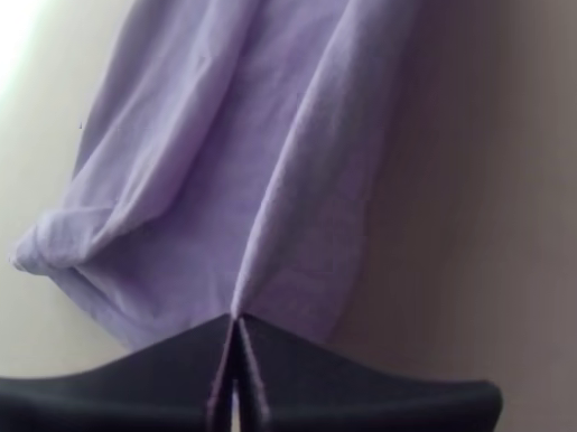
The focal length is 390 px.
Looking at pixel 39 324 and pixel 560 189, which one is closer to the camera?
pixel 560 189

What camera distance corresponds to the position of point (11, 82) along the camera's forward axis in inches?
13.43

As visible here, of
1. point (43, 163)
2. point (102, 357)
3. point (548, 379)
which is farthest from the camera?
point (43, 163)

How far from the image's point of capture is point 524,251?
0.165 m

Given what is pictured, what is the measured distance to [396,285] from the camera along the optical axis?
18.3 cm

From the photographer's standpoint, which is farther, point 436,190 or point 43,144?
point 43,144

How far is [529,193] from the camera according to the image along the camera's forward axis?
0.170m

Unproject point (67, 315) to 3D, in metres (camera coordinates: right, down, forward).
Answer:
(-0.160, 0.074, 0.244)

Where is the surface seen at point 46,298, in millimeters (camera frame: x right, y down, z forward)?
(-187, 65, 254)

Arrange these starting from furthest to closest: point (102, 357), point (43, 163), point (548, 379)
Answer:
point (43, 163), point (102, 357), point (548, 379)

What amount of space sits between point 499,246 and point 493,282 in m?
0.017

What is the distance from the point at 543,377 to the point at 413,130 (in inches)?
5.69

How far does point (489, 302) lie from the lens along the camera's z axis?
0.167 metres

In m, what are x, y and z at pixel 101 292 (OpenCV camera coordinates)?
(-0.118, 0.049, 0.221)

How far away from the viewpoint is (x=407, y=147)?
0.635 ft

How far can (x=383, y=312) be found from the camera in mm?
182

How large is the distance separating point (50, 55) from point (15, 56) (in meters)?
0.095

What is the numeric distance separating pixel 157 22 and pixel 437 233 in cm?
23.8

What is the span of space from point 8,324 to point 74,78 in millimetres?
232

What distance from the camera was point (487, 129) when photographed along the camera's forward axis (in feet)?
0.598

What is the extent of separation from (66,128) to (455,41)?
301 mm

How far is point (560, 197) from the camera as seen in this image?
0.164 metres
